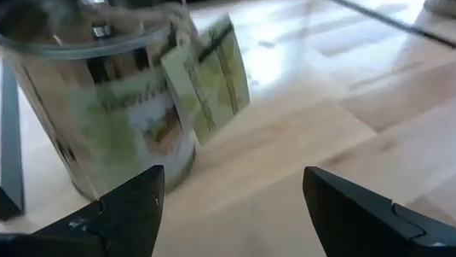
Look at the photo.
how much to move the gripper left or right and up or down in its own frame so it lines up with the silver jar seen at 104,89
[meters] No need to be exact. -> Move the gripper 0.05 m to the left and 0.04 m up.
